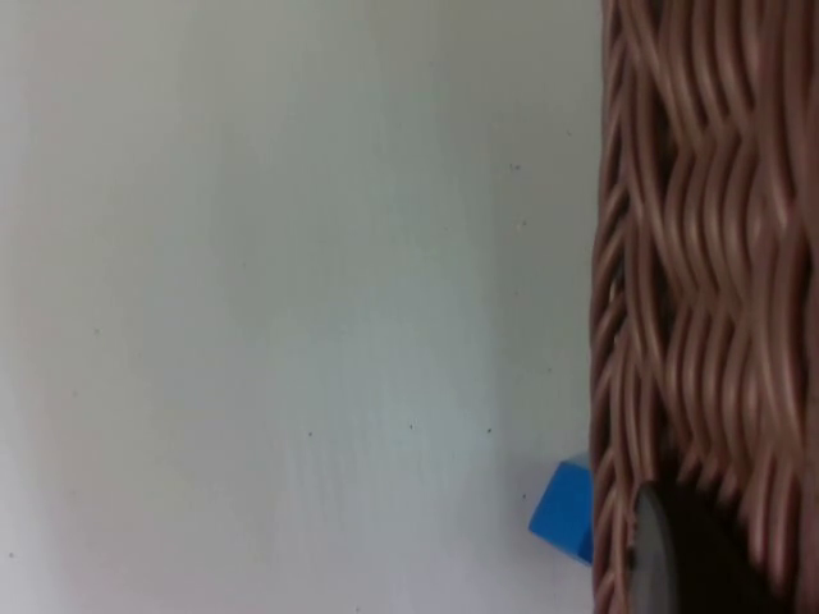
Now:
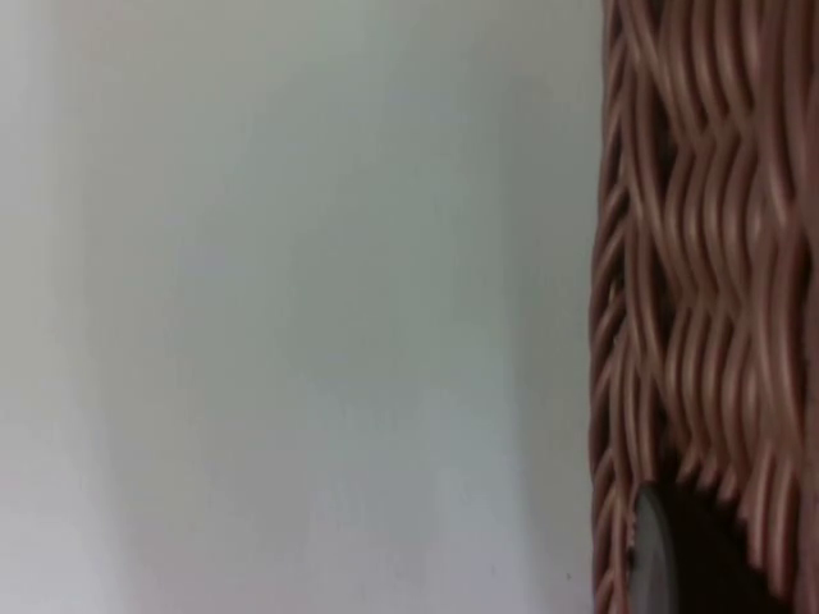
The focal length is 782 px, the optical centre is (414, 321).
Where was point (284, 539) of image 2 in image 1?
[185, 402]
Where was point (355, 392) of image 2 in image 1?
[256, 244]
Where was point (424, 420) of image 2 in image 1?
[335, 274]
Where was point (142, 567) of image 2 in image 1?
[25, 435]
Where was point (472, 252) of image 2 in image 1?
[383, 88]
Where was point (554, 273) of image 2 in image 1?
[474, 113]
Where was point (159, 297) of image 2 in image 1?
[17, 135]
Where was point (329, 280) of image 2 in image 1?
[219, 118]
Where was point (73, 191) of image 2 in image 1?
out of view
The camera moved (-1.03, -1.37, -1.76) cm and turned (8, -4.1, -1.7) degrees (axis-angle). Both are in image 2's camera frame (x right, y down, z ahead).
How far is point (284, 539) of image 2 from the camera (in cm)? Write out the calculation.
In image 1: (185, 402)
Lens distortion: small
Corrected for the turn = (185, 402) rotated by (-8, 4.1, 1.7) degrees = (236, 506)
Shift in x = 236 - 284 = -48 px
Pixels from centre = 236 - 414 = -178 px
Depth = (focal length * move right - pixels from centre * move ahead) / shift = (782 * (-1.03) - (-178) * (-1.76)) / (-48) = (-805.46 - 313.28) / (-48) = -1118.74 / (-48) = 23.3 cm
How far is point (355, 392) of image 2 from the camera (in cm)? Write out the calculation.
In image 1: (256, 244)
Lens distortion: small
Corrected for the turn = (256, 244) rotated by (-8, 4.1, 1.7) degrees = (315, 350)
Shift in y = 350 - 392 = -42 px
Pixels from centre = 350 - 321 = 29 px
Depth = (focal length * move down - pixels from centre * move ahead) / shift = (782 * (-1.37) - 29 * (-1.76)) / (-42) = (-1071.34 - (-51.04)) / (-42) = -1020.3 / (-42) = 24.3 cm
